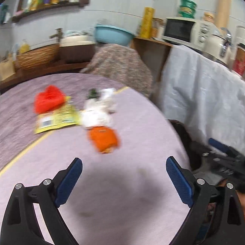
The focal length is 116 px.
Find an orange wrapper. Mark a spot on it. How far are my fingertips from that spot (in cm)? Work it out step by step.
Where the fingertips would meet: at (124, 156), depth ≈ 13.1 cm
Orange wrapper: at (104, 138), depth ≈ 20.3 cm
Ahead = object depth − fingertip depth = 20.3 − 13.1 = 7.2 cm
Right of the fingertips ≈ -3.6 cm
Down from the fingertips ≈ -1.2 cm
Total distance = √(ahead² + right² + down²) = √(7.2² + (-3.6)² + (-1.2)²) = 8.1 cm
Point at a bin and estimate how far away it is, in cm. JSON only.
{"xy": [180, 128], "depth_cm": 56.0}
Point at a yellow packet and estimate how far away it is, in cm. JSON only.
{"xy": [58, 119], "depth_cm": 22.9}
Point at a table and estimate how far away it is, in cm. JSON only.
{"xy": [133, 188], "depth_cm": 16.6}
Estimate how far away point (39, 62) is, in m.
0.515
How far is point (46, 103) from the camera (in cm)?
21.7
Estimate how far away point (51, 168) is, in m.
0.164
